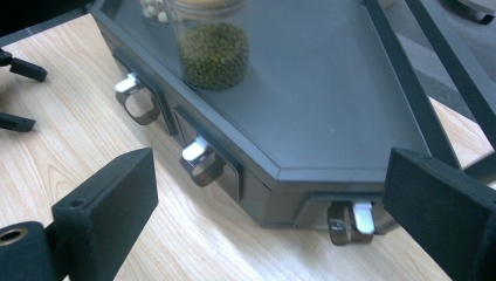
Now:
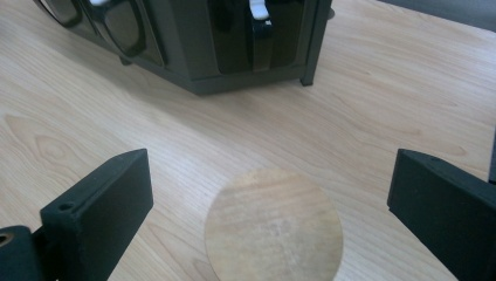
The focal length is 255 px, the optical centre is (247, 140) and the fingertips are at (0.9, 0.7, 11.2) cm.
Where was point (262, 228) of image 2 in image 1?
out of view
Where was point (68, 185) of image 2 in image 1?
out of view
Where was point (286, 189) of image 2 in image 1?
out of view
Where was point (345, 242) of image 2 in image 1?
out of view
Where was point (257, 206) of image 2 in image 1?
out of view
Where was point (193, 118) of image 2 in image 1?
[257, 256]
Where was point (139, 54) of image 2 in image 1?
[216, 179]
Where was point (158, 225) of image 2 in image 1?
out of view
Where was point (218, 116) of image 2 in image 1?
[282, 258]
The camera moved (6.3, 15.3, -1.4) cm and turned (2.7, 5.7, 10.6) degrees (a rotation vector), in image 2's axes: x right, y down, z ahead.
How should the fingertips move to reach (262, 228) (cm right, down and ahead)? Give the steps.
Match in image 1: out of view, so can't triangulate
Depth by eye ≈ 12.0 cm
Right of the camera = (x − centre x) × depth ÷ focal length = (262 − 247) × 12.0 ÷ 255 = 0.7 cm
Down from the camera = (y − centre y) × depth ÷ focal length = (228 − 140) × 12.0 ÷ 255 = 4.1 cm
Offset = (right, down, depth) − fingertips = (0.7, 4.1, 12.0) − (0.9, 0.7, 11.2) = (-0.2, 3.4, 0.8) cm
Between the fingers? no
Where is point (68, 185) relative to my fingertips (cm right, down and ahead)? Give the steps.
Match in image 1: out of view, so can't triangulate
Depth by eye ≈ 22.8 cm
Right of the camera ≈ -16.2 cm
Down from the camera ≈ 4.1 cm
Offset = (right, down, depth) − fingertips = (-16.2, 4.1, 22.8) − (0.9, 0.7, 11.2) = (-17.1, 3.4, 11.6) cm
Between the fingers? no
